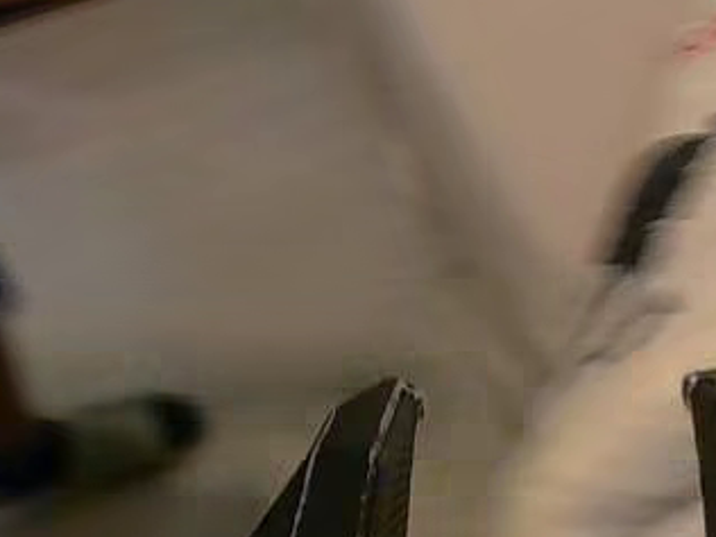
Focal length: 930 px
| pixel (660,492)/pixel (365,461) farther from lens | pixel (660,492) |
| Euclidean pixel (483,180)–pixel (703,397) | 52.1 centimetres |
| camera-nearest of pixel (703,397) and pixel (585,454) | pixel (703,397) |
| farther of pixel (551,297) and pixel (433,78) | pixel (433,78) |
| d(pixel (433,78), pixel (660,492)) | 39.7 centimetres |
